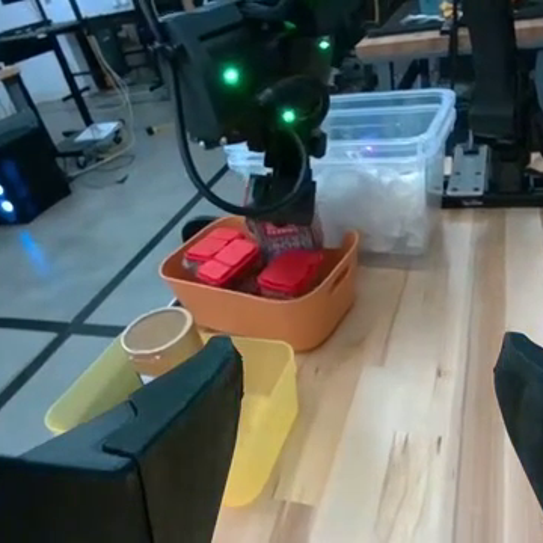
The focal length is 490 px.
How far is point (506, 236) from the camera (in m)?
0.640
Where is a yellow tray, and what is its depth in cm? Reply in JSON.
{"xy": [109, 382], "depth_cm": 46.5}
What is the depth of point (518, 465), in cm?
37.3
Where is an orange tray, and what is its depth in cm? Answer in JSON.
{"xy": [296, 322], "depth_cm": 50.6}
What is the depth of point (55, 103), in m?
4.962
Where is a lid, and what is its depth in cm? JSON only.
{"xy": [290, 272], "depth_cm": 50.5}
